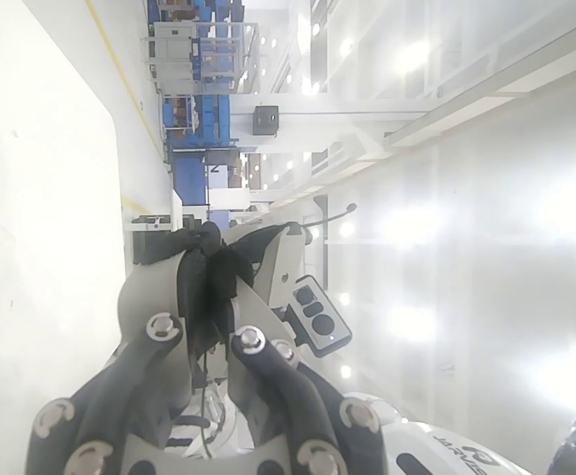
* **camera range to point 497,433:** 4.04 m
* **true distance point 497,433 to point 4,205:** 5.16 m
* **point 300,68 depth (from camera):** 5.51 m
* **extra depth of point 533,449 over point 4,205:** 3.53 m
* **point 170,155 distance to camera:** 4.71 m
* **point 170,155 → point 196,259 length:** 5.14 m
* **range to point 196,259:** 0.13 m
